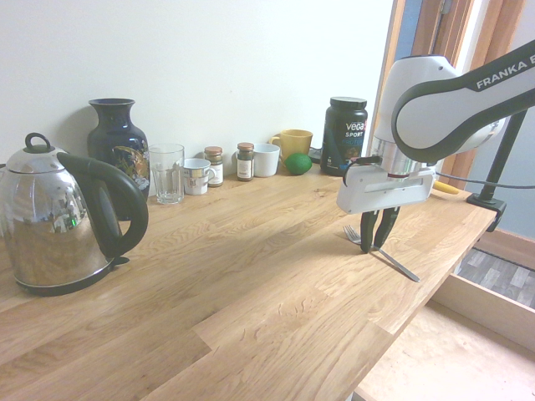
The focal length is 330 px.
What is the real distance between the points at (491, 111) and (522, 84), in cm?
3.5
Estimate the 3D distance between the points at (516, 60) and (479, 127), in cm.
7.2
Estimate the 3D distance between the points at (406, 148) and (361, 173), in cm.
10.9
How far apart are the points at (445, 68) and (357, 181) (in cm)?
20.4
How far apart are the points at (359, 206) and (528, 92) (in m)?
0.280
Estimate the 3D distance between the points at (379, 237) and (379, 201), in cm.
11.0
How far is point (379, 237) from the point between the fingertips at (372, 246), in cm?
2.4
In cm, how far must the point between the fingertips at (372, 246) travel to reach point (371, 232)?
4.8
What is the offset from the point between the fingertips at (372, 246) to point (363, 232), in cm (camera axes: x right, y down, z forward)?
-2.7, -2.9, -2.9
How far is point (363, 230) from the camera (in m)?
0.616
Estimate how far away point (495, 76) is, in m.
0.346
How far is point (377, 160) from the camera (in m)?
0.551
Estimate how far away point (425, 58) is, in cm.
47.5
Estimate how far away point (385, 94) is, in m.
0.522
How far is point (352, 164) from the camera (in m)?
0.535
